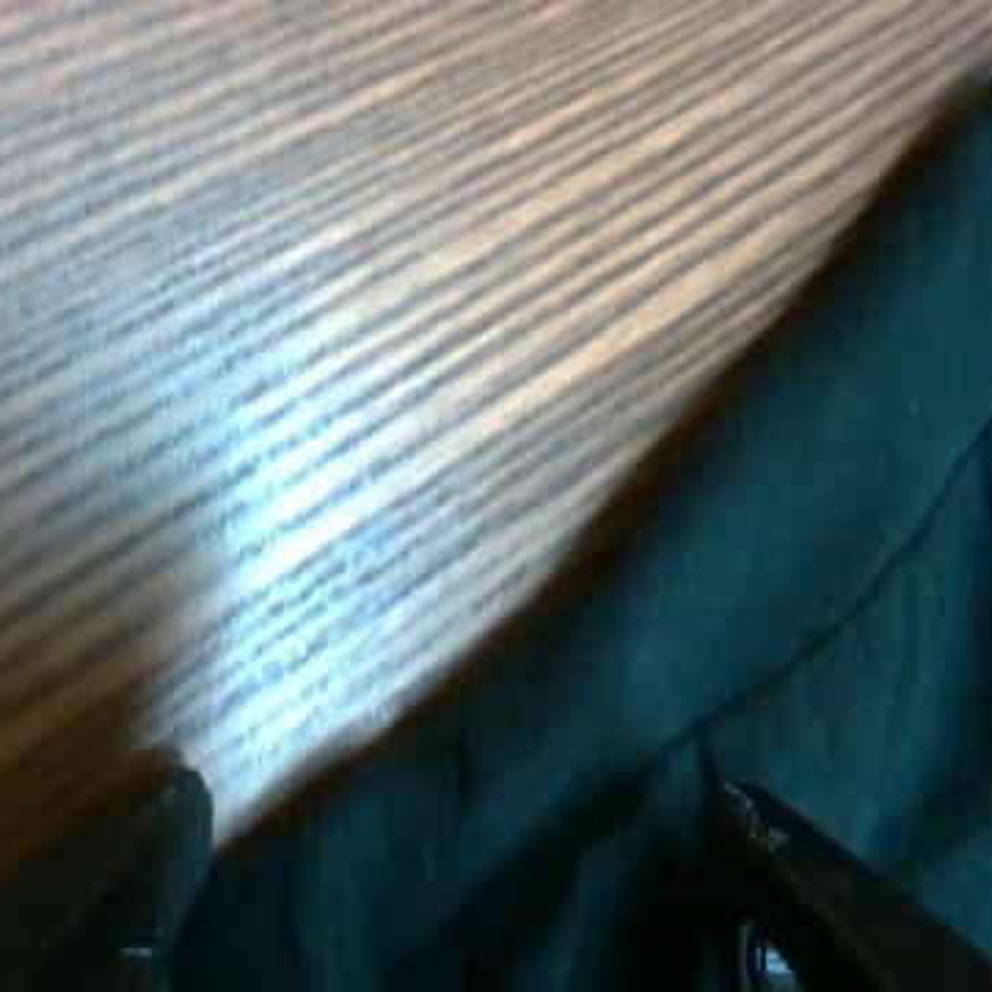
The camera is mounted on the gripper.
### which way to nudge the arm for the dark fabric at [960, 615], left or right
right

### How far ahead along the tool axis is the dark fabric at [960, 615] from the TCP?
4.3 cm

